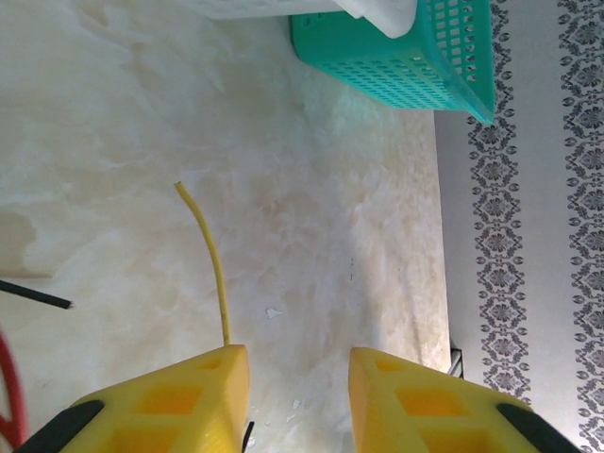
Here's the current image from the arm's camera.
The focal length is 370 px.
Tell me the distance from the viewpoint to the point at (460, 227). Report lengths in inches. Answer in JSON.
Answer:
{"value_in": 25.5}
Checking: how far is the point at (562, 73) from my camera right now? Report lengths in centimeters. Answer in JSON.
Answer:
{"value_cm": 54.4}
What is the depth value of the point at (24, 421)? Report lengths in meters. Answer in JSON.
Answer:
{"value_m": 0.131}
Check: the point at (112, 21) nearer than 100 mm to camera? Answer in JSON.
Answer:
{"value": false}
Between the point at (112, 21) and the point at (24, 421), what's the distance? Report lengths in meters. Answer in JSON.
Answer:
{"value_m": 0.165}
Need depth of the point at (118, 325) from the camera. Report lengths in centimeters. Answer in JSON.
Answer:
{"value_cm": 16.1}
